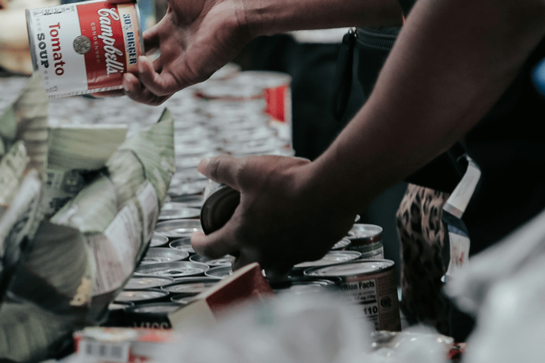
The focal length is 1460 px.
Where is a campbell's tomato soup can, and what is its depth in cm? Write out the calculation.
Pixel: (83, 45)
Edges: (32, 55), (140, 36)
Span in pixels = √((140 − 32)² + (55 − 36)²) = 110 px
True span ≈ 9.0 cm
Distance = focal length × true span / span in pixels = 1460 × 9.0 / 110 = 119.5 cm
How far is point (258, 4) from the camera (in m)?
1.287
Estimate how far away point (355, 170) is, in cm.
104.0
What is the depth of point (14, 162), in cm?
88.6
